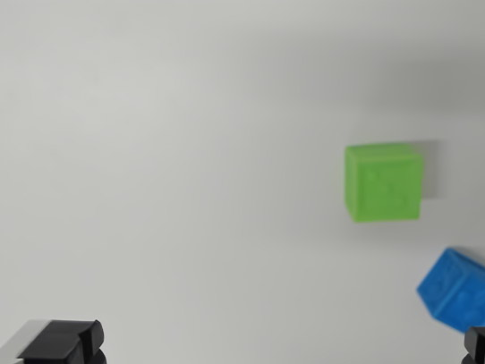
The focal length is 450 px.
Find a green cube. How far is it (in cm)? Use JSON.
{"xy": [384, 182], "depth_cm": 37.0}
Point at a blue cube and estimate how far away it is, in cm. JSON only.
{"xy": [465, 291], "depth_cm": 40.5}
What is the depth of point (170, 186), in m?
0.419
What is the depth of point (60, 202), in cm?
42.2
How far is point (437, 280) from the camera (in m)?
0.436
